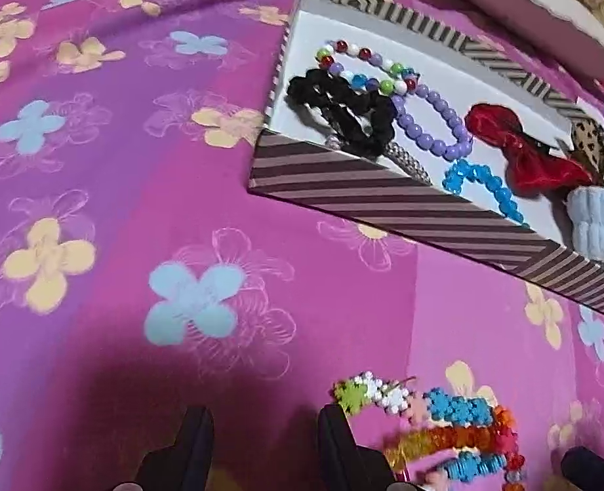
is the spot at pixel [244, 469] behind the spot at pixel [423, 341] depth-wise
no
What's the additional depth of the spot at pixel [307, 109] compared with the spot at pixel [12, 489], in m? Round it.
~0.14 m
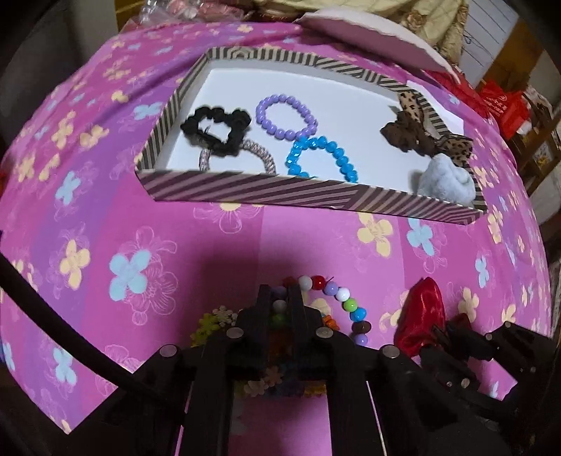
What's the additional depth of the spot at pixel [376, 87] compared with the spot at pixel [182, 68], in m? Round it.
~0.03 m
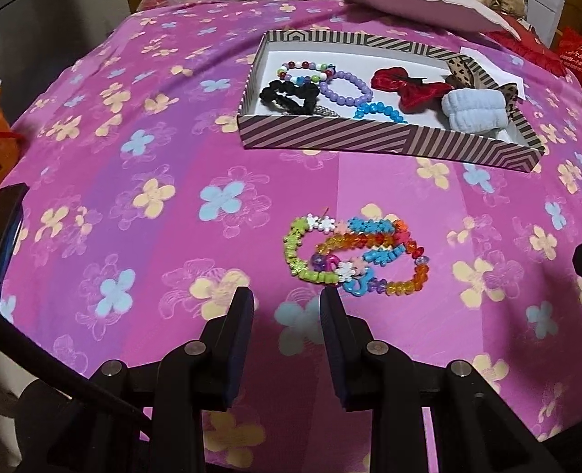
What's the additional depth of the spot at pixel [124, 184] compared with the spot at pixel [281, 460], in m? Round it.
~0.10 m
